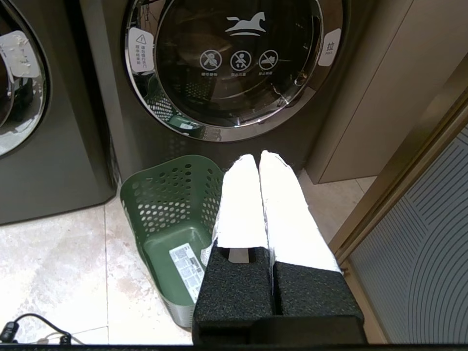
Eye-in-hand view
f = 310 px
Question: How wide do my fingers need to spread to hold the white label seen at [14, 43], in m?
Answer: 0.059 m

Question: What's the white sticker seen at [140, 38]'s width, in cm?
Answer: 5.1 cm

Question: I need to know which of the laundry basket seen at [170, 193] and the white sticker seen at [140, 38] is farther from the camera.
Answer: the laundry basket

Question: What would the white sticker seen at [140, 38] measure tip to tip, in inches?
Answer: 3.6 in

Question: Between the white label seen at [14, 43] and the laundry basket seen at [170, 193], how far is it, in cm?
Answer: 51.4 cm

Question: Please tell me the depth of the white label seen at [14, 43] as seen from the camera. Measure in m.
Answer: 0.622 m

